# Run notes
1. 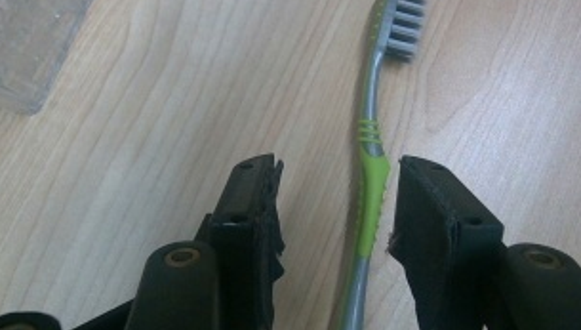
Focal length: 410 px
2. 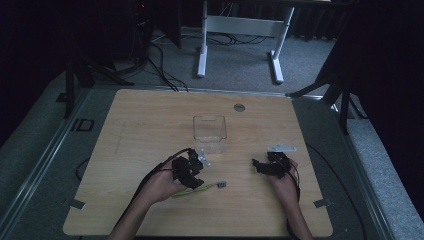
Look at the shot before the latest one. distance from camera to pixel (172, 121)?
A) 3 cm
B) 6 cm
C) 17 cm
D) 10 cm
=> C)
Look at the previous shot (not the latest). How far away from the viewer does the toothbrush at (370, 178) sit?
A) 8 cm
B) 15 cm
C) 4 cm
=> B)
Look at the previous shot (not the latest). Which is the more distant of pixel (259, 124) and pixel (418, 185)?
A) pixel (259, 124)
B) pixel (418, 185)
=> A)
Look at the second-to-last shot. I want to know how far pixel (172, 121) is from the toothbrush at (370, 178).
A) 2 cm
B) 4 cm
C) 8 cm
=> C)
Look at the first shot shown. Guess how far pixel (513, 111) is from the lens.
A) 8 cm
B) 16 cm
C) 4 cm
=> B)
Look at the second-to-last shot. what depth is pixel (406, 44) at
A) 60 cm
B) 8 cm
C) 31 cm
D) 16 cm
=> D)
